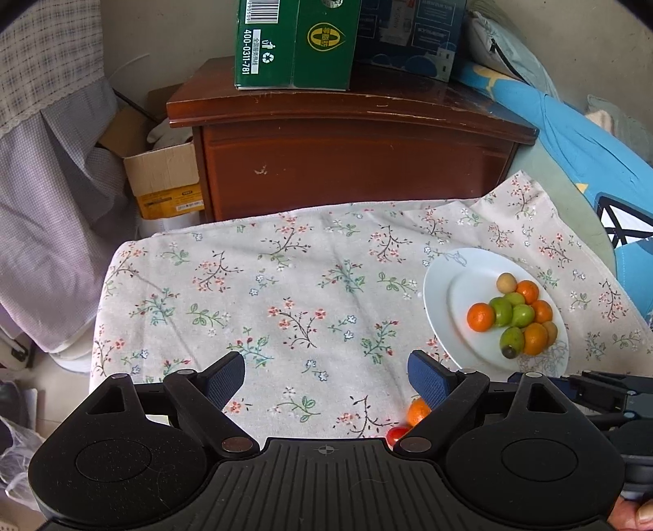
Prompt: Tell me how far into the scene point (500, 79) sits, measured from the camera.
Response: About 386 millimeters from the camera.

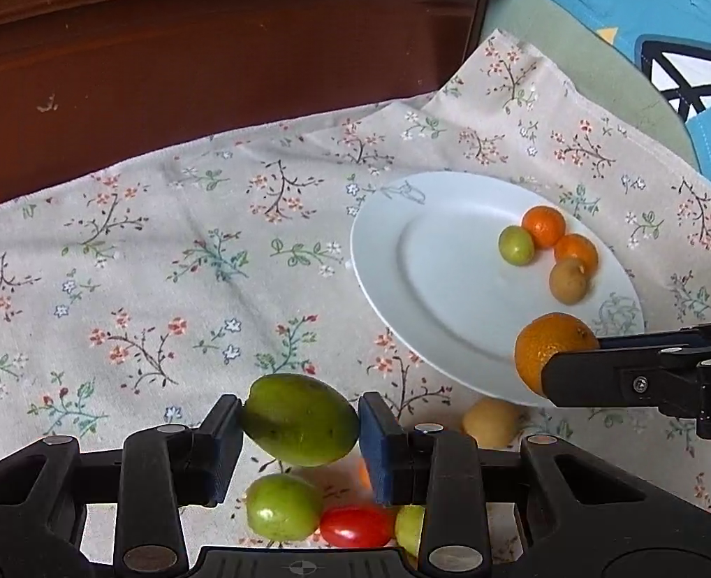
Prompt: Tell me how far into the scene point (325, 390) sits, measured from the camera.
Response: About 153 millimeters from the camera.

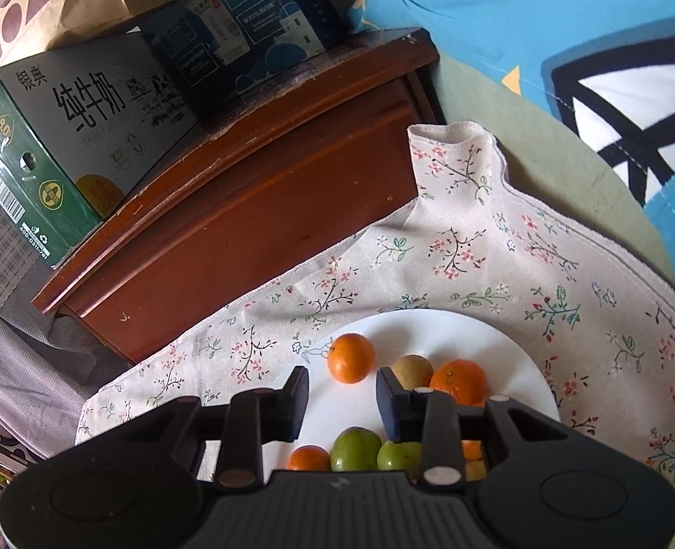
Prompt: Tell me how far into the scene point (366, 58) sits, measured from the camera.
Response: About 226 millimeters from the camera.

